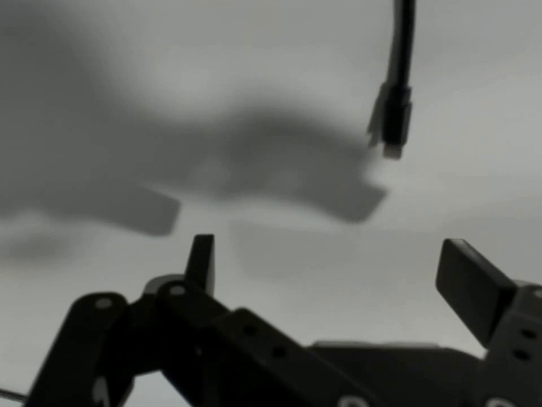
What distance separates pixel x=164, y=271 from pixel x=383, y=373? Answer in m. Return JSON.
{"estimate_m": 0.134}
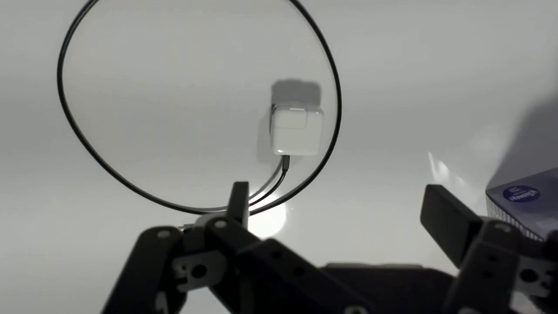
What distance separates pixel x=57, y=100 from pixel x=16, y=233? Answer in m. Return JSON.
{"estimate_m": 0.164}
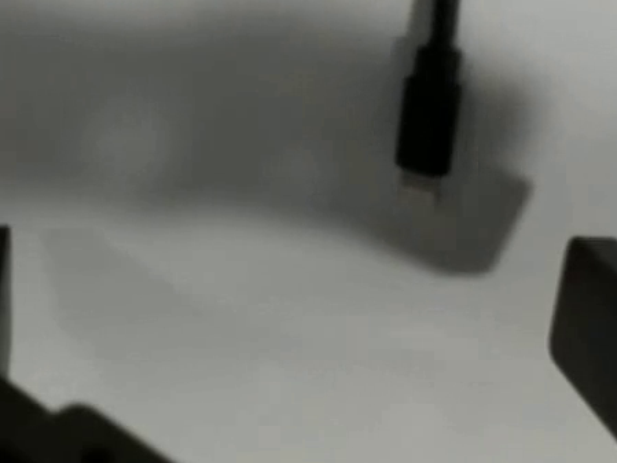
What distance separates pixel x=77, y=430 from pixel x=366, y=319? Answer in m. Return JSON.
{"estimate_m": 0.109}
